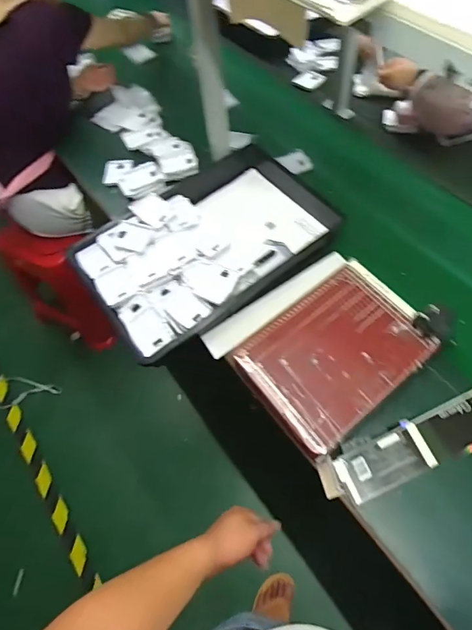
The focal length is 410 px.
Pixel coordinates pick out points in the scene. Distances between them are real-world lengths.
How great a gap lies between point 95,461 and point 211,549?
1.12 meters

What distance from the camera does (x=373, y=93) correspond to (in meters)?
1.24

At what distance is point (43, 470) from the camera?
1554mm

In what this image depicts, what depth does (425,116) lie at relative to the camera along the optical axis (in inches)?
41.10

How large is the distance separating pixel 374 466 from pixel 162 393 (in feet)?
3.46

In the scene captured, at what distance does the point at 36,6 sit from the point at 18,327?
1.18 metres

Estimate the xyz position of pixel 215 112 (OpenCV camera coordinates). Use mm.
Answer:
(-47, -477, 934)

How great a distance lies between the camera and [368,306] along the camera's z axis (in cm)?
83.3

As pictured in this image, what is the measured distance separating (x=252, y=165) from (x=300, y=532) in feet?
3.85

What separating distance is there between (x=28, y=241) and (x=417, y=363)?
48.40 inches

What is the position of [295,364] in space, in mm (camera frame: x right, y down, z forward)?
(118, 93, 798)

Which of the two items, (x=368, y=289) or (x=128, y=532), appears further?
(x=128, y=532)

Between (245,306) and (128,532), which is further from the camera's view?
(128,532)

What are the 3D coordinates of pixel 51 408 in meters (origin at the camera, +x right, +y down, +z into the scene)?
(-0.704, 0.351, 1.663)

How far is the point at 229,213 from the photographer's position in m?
1.02

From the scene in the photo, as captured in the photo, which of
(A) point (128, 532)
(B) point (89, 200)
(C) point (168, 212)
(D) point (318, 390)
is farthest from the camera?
(A) point (128, 532)

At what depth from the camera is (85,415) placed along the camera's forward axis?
1.64 metres

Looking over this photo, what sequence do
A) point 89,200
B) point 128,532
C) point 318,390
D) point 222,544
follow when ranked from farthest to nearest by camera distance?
point 128,532 → point 89,200 → point 318,390 → point 222,544

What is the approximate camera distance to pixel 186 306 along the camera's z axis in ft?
2.95

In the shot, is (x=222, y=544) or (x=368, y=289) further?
(x=368, y=289)

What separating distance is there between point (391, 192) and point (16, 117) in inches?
41.40

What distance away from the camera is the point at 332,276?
2.926 feet

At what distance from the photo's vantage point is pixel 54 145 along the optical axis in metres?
1.24
